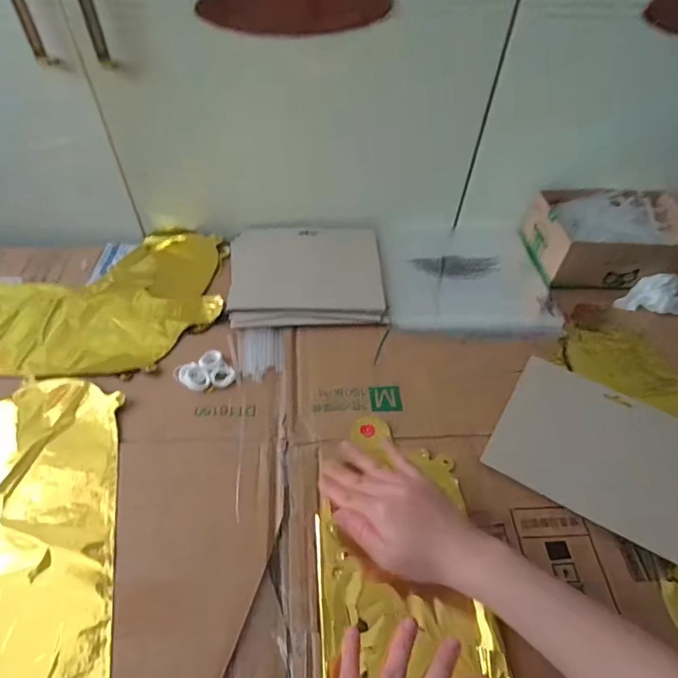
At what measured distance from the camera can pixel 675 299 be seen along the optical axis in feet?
2.012

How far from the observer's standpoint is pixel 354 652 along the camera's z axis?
1.110 ft

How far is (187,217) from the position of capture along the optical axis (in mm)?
691

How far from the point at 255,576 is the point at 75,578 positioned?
0.487 ft

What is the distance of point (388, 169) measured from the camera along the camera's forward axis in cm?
69.8

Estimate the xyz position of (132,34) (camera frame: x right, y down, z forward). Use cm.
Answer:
(-22.2, -32.5, 49.4)

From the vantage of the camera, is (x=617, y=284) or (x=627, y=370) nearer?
(x=627, y=370)

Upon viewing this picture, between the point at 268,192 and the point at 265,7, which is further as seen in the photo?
the point at 268,192

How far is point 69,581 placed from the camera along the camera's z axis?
14.06 inches

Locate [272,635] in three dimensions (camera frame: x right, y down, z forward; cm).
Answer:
(-5.3, 23.6, 34.9)

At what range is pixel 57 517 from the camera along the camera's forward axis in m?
0.388

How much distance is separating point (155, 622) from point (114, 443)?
17.0 centimetres

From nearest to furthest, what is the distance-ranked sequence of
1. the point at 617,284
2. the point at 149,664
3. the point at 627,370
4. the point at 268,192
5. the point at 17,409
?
the point at 149,664 < the point at 17,409 < the point at 627,370 < the point at 617,284 < the point at 268,192

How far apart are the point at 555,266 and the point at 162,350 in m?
0.507

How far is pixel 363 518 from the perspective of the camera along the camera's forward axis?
0.366 m

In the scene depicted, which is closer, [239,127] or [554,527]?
[554,527]

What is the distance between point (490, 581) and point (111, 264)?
599 millimetres

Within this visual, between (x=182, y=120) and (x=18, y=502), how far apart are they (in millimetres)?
526

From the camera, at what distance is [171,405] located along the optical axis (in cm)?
47.2

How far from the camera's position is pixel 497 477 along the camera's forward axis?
1.435 ft

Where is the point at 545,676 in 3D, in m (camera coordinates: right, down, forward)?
(0.154, 0.252, 0.336)

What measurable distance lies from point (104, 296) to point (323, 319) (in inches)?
11.22

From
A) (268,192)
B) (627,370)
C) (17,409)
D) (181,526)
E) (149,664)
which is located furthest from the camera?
(268,192)
